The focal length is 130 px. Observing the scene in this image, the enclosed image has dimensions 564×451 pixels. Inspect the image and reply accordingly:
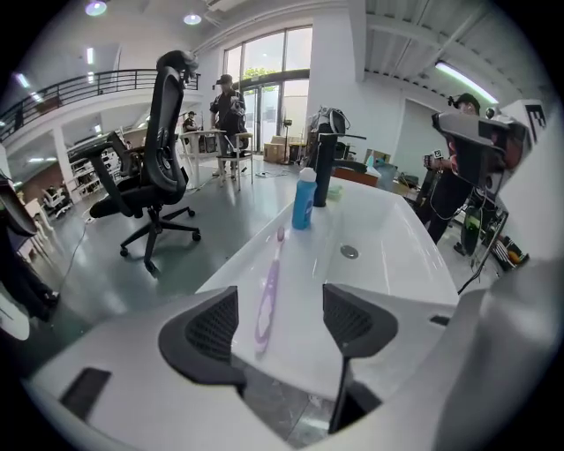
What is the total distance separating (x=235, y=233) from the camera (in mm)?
997

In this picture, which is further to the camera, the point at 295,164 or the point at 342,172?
the point at 295,164

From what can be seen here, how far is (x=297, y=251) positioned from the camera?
0.227 meters

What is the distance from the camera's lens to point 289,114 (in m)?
3.317

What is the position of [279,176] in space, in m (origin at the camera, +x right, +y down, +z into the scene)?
(-0.048, -0.919, 2.361)

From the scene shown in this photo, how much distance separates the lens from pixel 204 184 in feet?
5.949

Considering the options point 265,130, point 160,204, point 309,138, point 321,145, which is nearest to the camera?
point 321,145

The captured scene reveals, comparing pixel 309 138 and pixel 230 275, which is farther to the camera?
pixel 309 138

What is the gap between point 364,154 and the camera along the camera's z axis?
2.842 metres

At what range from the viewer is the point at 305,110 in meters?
3.062

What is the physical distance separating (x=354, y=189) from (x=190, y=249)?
1044mm

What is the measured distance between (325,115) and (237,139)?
1339mm

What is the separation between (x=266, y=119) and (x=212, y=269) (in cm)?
480.1

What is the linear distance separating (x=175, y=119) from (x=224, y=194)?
3.308ft

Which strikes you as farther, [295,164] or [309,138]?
[295,164]

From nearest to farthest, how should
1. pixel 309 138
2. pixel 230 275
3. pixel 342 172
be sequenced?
pixel 230 275, pixel 342 172, pixel 309 138

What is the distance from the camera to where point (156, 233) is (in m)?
0.708

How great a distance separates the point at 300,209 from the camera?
0.793ft

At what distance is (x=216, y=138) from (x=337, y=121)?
68.98 inches

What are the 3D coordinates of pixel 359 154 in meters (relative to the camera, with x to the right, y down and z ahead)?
(2.005, -1.834, 2.879)

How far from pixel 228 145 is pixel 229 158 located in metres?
0.409

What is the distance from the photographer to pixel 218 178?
81.25 inches

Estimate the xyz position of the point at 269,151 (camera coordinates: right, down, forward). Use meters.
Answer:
(-0.340, -2.066, 3.381)
